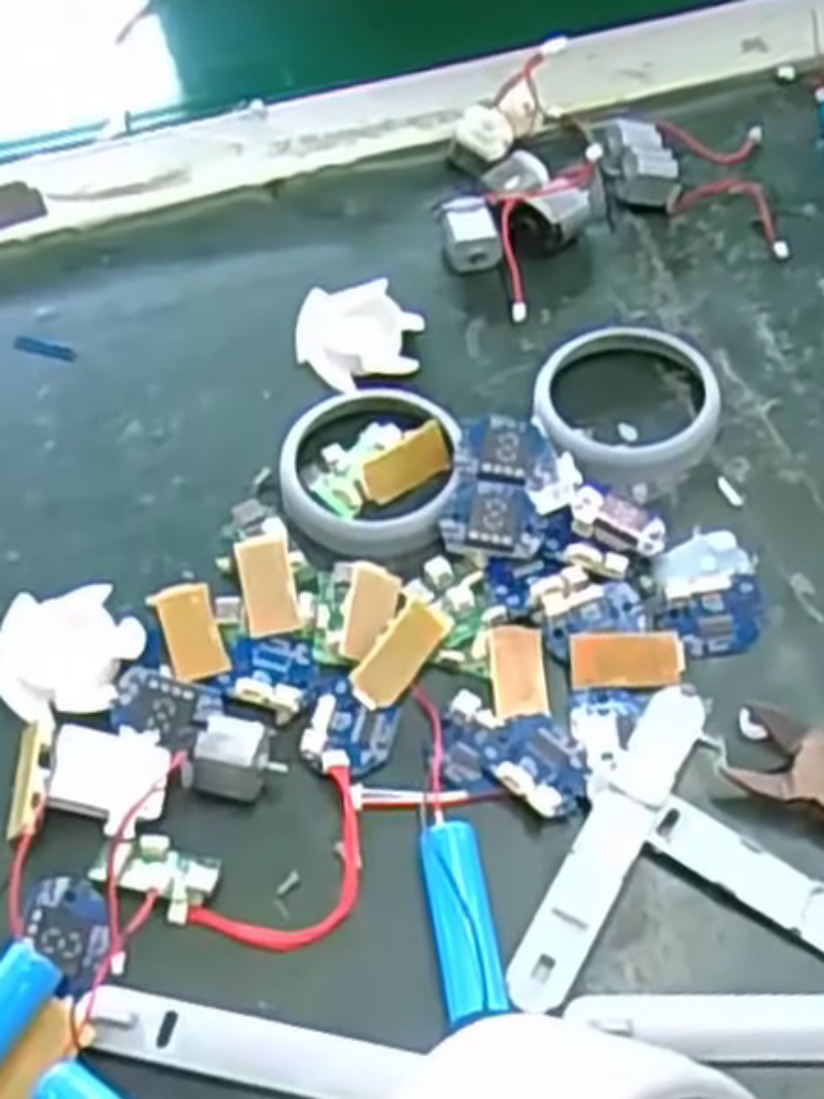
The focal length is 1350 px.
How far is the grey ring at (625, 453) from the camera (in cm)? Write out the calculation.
Endpoints: (532, 402), (722, 402)
Real size ~ 6.0 cm
Apparent size = 722 - 532 = 190 px
Distance = focal length * real size / apparent size = 1350 * 6.0 / 190 = 42.6 cm
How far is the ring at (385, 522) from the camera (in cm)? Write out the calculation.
Endpoints: (277, 473), (459, 475)
Real size ~ 5.6 cm
Apparent size = sqrt((459 - 277)**2 + (475 - 473)**2) = 182 px
Distance = focal length * real size / apparent size = 1350 * 5.6 / 182 = 41.5 cm
